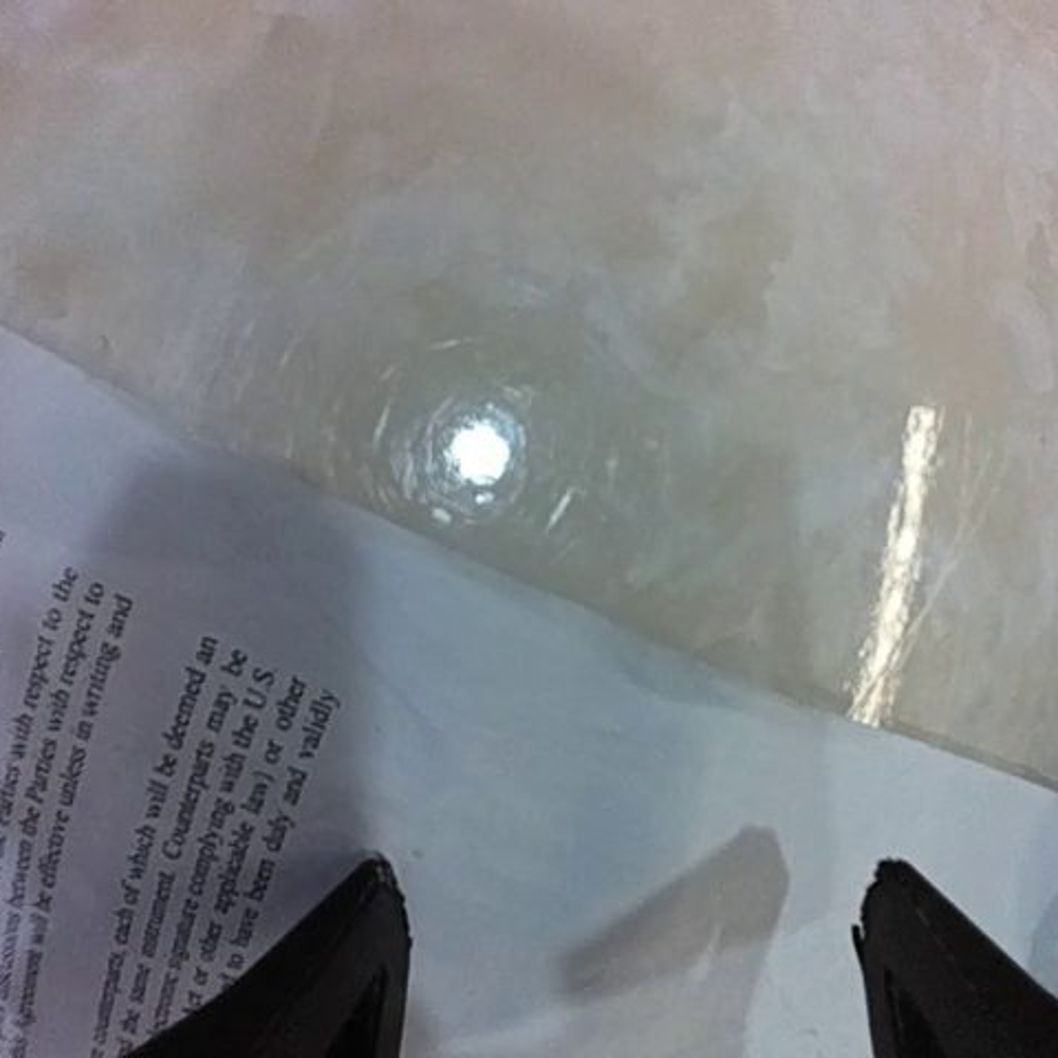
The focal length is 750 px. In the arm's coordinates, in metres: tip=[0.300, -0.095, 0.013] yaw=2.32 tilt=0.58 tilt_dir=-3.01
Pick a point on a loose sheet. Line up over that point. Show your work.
Loose sheet: pixel (508, 796)
Going straight down, the gripper lands at: (603, 869)
Gap right in the image ≈ -0.014 m
Gap up in the image ≈ 0.013 m
Image right, in the arm's axes = (cos(yaw), sin(yaw)) = (cos(2.32), sin(2.32)) = (-0.681, 0.732)
Image up, in the arm's axes = (-sin(yaw), cos(yaw)) = (-0.732, -0.681)
Move = gap right · image right + gap up · image up = -0.014 · (-0.681, 0.732) + 0.013 · (-0.732, -0.681) = (0.000, -0.019) m
Goal = tip + move = (0.300, -0.095) + (0.000, -0.019) = (0.300, -0.114) m
Length of the move = √(0.000² + (-0.019)²) = 0.019 m
Lined up to begin with (within 0.02 m)? 0.019 < 0.02, so yes
